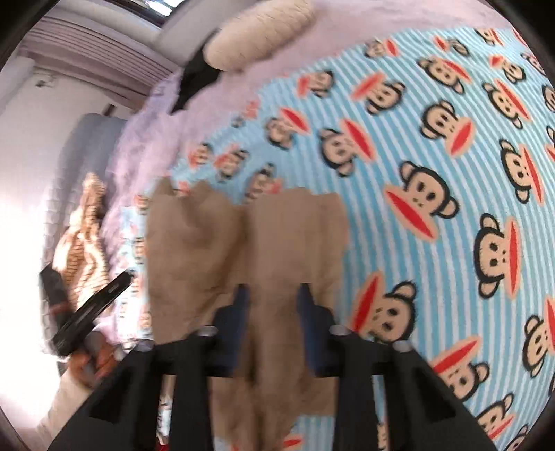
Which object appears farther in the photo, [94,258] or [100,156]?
[100,156]

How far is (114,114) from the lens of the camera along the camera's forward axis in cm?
131.6

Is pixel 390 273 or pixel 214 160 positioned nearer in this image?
pixel 390 273

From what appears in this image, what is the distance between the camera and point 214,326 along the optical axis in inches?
3.26

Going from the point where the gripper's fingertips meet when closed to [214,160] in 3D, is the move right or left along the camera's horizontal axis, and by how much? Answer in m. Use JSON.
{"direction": "left", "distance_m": 0.116}

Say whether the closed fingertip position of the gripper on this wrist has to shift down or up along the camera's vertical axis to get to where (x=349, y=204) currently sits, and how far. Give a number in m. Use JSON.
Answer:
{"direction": "up", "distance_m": 0.074}

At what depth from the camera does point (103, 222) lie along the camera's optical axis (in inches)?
28.78

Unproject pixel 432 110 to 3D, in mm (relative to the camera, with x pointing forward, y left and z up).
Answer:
(175, -201, 159)

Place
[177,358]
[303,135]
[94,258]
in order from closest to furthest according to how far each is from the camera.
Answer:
[177,358]
[303,135]
[94,258]

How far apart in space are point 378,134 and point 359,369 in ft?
0.84

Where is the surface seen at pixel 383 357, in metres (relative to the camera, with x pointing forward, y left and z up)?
(0.064, -0.042, -0.045)

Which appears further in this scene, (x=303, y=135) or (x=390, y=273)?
(x=303, y=135)

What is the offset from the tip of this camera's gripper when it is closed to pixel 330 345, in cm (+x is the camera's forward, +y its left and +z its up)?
(-5.6, -2.1, -0.5)

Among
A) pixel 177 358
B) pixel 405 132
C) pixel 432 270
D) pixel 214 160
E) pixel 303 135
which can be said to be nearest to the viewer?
pixel 177 358

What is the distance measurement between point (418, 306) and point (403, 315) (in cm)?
1.7

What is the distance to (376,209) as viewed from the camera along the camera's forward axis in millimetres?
210

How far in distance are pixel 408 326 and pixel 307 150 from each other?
9.82 inches

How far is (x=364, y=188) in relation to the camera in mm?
222

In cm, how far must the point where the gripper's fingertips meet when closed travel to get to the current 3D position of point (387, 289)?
12.9

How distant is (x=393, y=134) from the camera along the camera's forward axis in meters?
0.21

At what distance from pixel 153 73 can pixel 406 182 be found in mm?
1978

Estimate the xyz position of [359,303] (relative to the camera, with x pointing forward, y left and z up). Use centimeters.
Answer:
(20.1, -9.0, -6.8)

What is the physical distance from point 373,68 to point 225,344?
0.39 m

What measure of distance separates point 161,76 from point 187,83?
1.13 m

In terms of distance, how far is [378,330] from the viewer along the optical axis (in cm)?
18.2

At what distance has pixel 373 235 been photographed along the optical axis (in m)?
0.21

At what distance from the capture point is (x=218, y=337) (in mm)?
77
